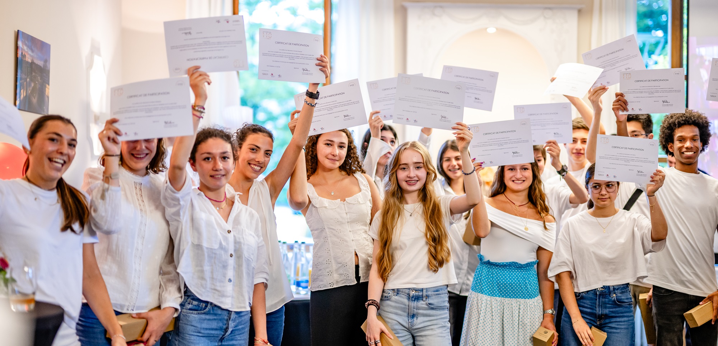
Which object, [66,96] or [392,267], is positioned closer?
[392,267]

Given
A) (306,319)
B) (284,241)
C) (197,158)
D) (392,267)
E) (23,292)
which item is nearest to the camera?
(23,292)

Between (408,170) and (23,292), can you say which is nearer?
(23,292)

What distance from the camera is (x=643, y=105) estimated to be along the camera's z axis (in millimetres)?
2619

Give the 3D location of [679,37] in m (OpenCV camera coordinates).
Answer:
(3.28, -1.39, 5.27)

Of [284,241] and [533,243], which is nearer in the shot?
[533,243]

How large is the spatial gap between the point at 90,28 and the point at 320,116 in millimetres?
2689

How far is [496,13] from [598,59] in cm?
254

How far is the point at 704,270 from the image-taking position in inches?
102

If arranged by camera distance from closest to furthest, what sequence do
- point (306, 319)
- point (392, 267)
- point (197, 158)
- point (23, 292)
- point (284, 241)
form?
1. point (23, 292)
2. point (197, 158)
3. point (392, 267)
4. point (306, 319)
5. point (284, 241)

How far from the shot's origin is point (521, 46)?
5551 millimetres

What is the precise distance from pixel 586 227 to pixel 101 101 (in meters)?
3.86

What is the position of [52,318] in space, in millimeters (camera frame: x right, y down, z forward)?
(-920, 435, 1543)

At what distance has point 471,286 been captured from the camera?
2.53 meters

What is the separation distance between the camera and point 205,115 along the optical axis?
16.0ft

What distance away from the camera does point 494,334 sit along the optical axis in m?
2.37

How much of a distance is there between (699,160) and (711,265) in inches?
113

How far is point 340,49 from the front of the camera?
17.0 ft

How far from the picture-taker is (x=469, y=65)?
5586 millimetres

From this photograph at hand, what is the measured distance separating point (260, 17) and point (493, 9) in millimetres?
2413

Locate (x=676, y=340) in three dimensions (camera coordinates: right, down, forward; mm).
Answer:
(1589, 834, 2570)

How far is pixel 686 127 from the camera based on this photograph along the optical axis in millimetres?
2680

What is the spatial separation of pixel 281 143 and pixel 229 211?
11.7ft
